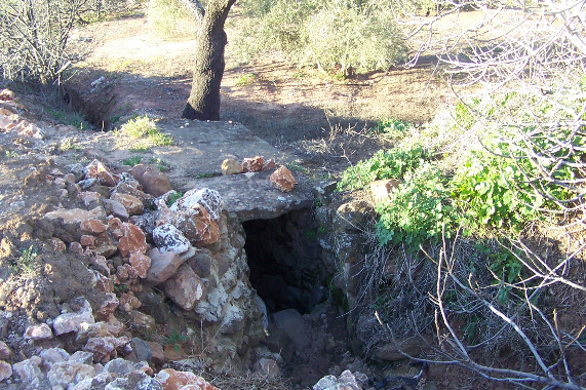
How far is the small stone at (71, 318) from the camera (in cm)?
357.2
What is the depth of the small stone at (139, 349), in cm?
377.3
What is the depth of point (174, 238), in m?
4.664
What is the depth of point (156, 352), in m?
3.932
